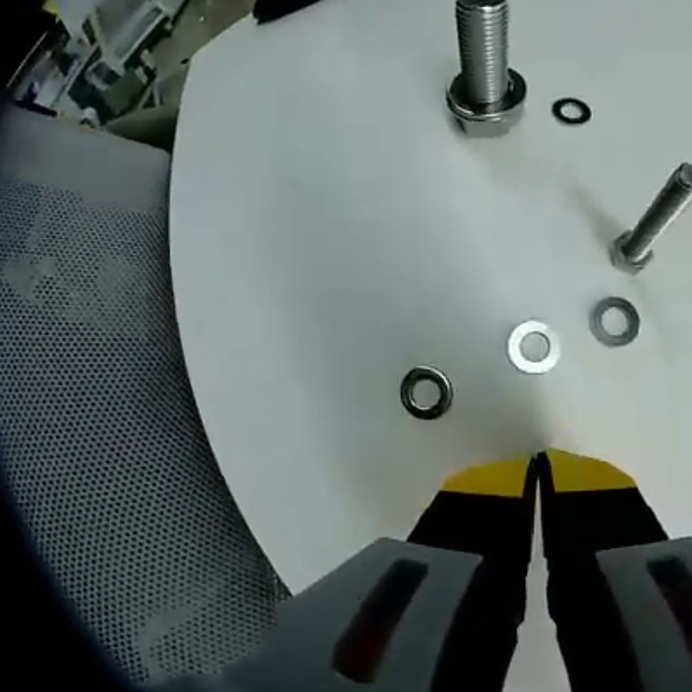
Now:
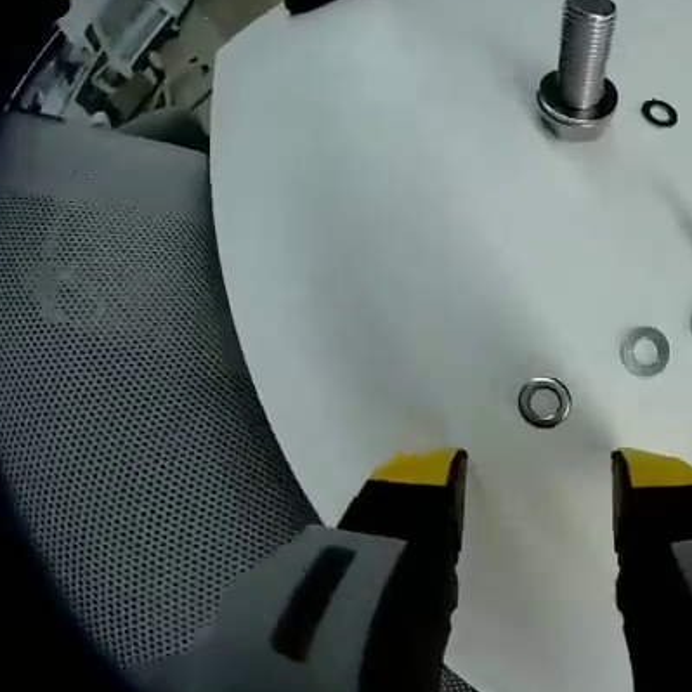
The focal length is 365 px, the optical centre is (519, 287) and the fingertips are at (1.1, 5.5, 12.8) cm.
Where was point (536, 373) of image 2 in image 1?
[418, 363]
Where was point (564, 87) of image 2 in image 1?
[469, 83]
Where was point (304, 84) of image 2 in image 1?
[258, 91]
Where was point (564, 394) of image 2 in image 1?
[446, 385]
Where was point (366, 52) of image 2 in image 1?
[315, 60]
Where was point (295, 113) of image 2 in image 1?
[247, 119]
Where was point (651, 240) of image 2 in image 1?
[550, 234]
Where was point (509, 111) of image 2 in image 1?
[425, 113]
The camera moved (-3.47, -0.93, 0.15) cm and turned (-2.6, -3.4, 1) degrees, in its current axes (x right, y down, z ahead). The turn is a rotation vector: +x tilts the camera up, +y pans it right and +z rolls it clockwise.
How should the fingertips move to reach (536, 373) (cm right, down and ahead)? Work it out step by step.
Match in image 1: (418, 363)
Lens distortion: small
Corrected for the turn = (418, 363) rotated by (2.6, 3.4, -1) degrees = (443, 346)
Shift in x = 443 - 536 = -93 px
Pixels from centre = 443 - 519 = -76 px
Depth = (focal length * move right - pixels from centre * move ahead) / shift = (365 * (-3.47) - (-76) * 0.15) / (-93) = (-1266.55 - (-11.4)) / (-93) = -1255.15 / (-93) = 13.5 cm
Right of the camera = (x - centre x) * depth / focal length = (536 - 519) * 13.5 / 365 = 0.6 cm
Down from the camera = (y - centre y) * depth / focal length = (373 - 287) * 13.5 / 365 = 3.2 cm
Offset = (right, down, depth) - fingertips = (0.6, 3.2, 13.5) - (1.1, 5.5, 12.8) = (-0.5, -2.3, 0.7) cm
Between the fingers? no
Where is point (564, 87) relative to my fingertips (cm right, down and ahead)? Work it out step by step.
Match in image 1: (469, 83)
Lens distortion: too large to triangulate
Estimated depth ≈ 13.3 cm
Right of the camera ≈ 1.9 cm
Down from the camera ≈ -8.2 cm
Offset = (right, down, depth) - fingertips = (1.9, -8.2, 13.3) - (1.1, 5.5, 12.8) = (0.8, -13.7, 0.5) cm
Between the fingers? no
